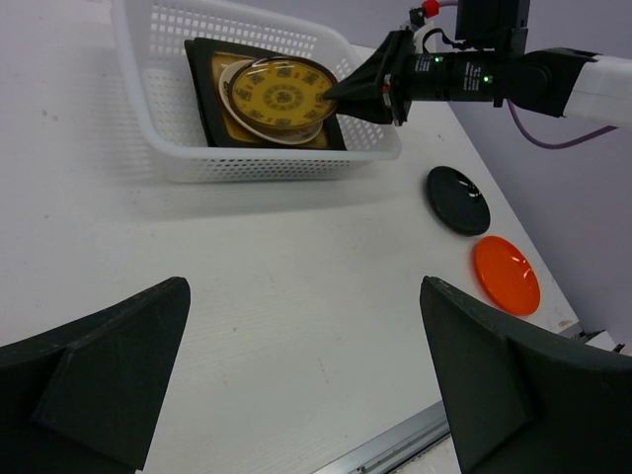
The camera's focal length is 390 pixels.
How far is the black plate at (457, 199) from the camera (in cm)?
68.9
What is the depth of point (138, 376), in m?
0.109
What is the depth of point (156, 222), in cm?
42.7
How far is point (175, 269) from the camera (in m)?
0.413
